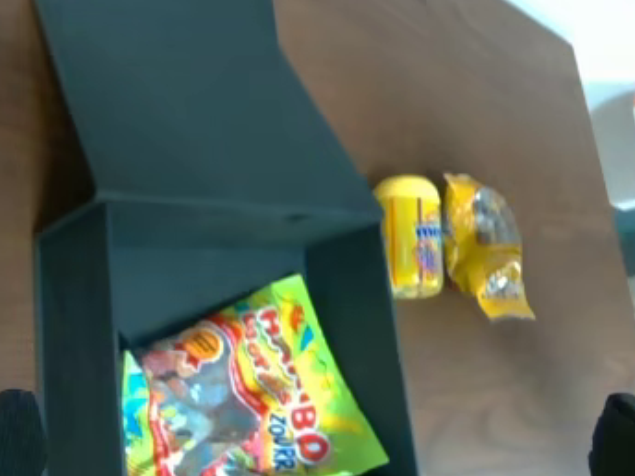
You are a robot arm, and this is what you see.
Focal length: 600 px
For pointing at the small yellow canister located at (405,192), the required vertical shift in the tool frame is down.
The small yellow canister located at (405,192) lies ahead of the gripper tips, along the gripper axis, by 372 millimetres.
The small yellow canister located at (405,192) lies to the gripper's right.
